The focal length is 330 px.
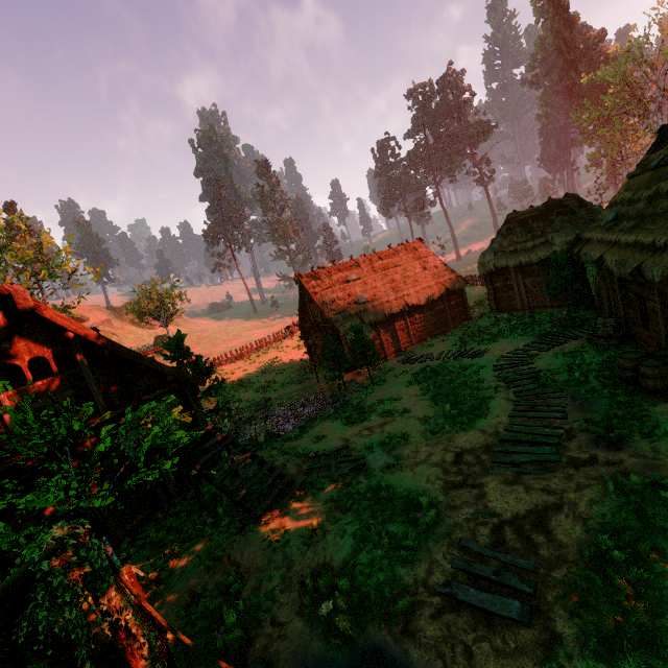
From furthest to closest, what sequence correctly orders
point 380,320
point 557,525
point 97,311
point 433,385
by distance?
point 97,311
point 380,320
point 433,385
point 557,525

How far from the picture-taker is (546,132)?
69.4m

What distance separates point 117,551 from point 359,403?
10.8m

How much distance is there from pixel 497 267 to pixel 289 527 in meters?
21.0

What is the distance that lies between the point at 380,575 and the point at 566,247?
2019 cm

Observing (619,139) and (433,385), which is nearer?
(433,385)

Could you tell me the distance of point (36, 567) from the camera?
4023 millimetres

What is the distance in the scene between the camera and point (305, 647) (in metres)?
5.67

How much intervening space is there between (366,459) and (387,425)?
7.44 feet

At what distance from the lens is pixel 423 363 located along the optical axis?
20203 mm

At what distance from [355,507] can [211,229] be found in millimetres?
67647

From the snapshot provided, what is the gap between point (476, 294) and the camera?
35156 mm

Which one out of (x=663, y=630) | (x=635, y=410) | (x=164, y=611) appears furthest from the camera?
(x=635, y=410)

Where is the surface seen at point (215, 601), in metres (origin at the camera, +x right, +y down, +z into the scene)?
(-2.48, 5.60, 6.98)

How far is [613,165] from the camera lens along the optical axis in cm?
5694

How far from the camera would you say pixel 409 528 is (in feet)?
23.6

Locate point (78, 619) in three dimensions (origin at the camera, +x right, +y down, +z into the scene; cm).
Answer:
(-335, 375, 439)

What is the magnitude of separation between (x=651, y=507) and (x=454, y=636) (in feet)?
13.7

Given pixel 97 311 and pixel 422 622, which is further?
pixel 97 311

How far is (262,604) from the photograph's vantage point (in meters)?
6.70

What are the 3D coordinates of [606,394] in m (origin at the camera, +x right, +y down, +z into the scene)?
(8.41, 1.85, 10.30)

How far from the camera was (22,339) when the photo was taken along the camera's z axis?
9.36m

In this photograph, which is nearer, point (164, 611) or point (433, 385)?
point (164, 611)
